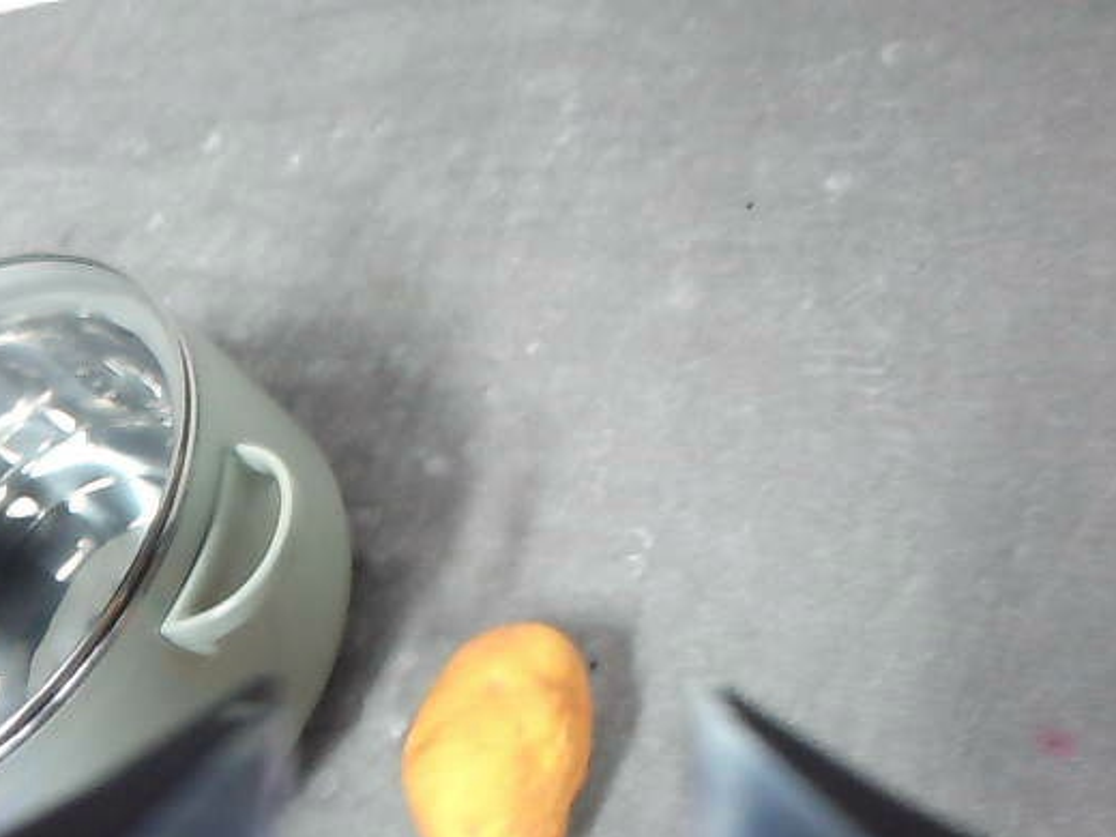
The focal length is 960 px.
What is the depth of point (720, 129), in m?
0.494
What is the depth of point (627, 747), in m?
0.368
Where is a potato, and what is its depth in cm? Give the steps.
Location: (501, 752)
Endpoints: (402, 757), (591, 757)
Apparent span = 591 - 402 = 189 px
Real span ~ 6.7 cm
Depth = focal length * real span / apparent span = 960 * 6.7 / 189 = 34.0 cm
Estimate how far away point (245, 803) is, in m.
0.108
